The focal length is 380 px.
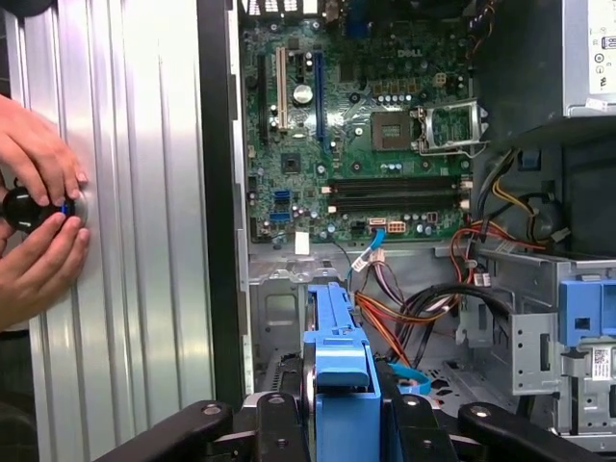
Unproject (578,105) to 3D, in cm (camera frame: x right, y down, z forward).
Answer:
(19.5, -9.4, 27.1)

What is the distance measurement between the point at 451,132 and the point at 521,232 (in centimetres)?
13.7

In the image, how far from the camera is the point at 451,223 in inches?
16.38

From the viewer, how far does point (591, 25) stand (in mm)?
269

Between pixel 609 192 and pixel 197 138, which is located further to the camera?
pixel 197 138

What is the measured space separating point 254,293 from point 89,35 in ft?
1.140

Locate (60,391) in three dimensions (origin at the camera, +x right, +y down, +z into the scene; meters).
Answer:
(-0.292, 0.184, 0.444)

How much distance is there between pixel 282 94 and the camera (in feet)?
1.306

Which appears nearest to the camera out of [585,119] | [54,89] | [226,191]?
[226,191]

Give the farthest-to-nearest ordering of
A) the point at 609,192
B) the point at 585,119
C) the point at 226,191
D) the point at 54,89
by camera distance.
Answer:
the point at 54,89 → the point at 609,192 → the point at 585,119 → the point at 226,191

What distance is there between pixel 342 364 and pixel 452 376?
1.086ft

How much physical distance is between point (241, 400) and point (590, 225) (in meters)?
0.373

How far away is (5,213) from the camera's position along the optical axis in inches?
15.33

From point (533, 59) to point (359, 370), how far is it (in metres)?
0.308

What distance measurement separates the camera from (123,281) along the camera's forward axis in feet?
1.449

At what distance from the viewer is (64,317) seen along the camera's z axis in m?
0.440

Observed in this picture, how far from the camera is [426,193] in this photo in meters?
0.410

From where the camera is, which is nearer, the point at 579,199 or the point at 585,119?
the point at 585,119

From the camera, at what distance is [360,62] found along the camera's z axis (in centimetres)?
40.9

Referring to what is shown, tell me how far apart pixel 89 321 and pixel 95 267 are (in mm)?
65

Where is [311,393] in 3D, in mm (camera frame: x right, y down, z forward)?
(1, 50, 122)

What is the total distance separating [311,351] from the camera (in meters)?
0.142

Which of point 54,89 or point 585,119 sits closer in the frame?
point 585,119
